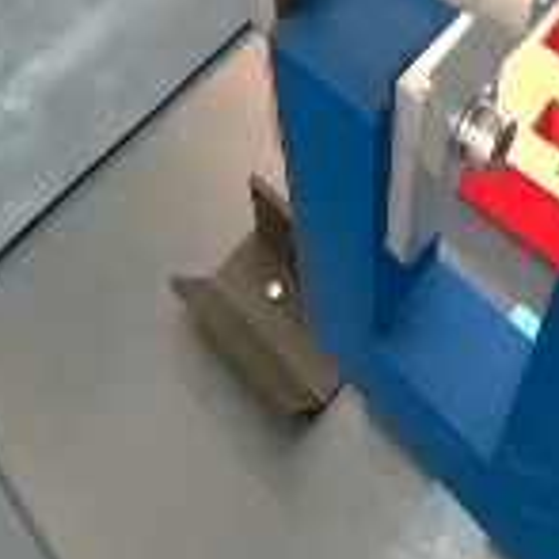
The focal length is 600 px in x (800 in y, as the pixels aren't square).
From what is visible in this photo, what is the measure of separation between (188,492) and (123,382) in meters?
0.084

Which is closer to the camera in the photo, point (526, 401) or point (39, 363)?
point (526, 401)

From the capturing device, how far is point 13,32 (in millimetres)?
508

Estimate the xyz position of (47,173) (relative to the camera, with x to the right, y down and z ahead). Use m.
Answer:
(-0.195, -0.067, 0.517)

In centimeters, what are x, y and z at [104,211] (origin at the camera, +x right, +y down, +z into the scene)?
(-14.7, -4.3, 51.5)

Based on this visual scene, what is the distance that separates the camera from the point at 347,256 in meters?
0.152

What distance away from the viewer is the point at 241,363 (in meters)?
0.393

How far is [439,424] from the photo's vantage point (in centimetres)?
16.2

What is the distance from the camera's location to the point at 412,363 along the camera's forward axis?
0.543 ft

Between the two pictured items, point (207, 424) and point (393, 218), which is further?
point (207, 424)

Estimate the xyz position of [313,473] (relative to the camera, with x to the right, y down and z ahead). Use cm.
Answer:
(2.3, 9.7, 39.1)

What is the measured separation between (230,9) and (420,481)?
0.387 metres

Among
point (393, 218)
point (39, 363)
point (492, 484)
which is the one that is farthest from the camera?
point (39, 363)

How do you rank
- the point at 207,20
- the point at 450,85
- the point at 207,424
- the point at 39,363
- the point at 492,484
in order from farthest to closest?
1. the point at 207,20
2. the point at 39,363
3. the point at 207,424
4. the point at 492,484
5. the point at 450,85

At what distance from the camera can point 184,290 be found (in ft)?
1.381

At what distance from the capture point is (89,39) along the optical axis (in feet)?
1.745

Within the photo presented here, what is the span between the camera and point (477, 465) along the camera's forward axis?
0.517 feet

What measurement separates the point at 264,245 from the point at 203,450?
0.130m

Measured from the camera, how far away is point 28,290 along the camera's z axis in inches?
19.19

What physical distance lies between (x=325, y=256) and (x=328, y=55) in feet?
0.162

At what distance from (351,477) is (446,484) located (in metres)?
0.211

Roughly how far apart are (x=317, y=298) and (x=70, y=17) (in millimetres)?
431

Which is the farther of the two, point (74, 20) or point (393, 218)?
point (74, 20)
